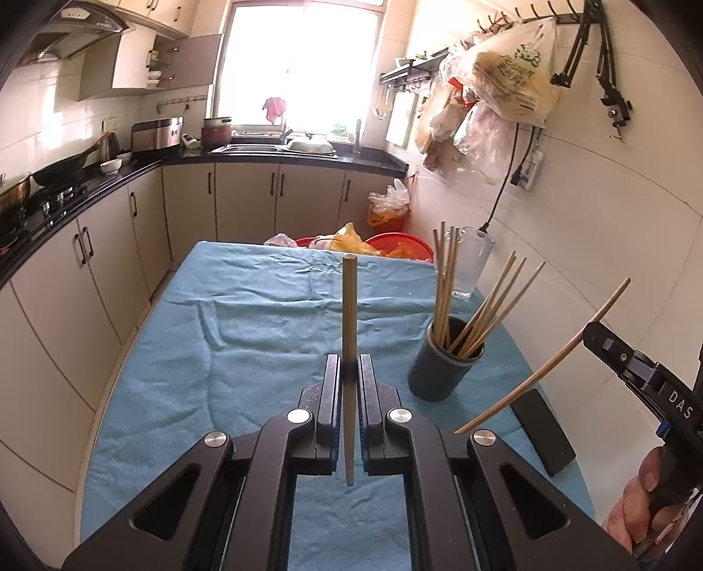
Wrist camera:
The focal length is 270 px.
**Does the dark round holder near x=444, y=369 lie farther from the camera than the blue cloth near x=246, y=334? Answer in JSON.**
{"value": false}

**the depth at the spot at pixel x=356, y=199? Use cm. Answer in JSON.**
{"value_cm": 148.4}

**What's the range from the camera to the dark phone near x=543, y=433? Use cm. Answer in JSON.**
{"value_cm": 30.7}

